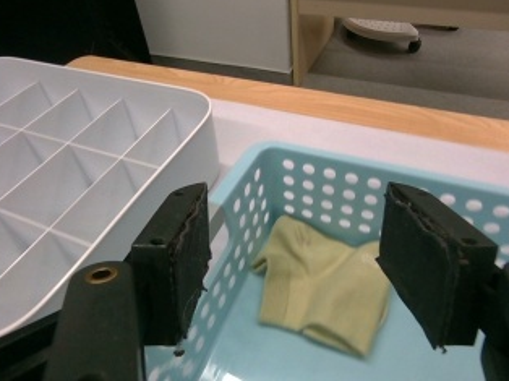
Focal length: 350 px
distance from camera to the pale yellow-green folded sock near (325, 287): 24 centimeters
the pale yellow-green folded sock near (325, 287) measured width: 10 centimeters
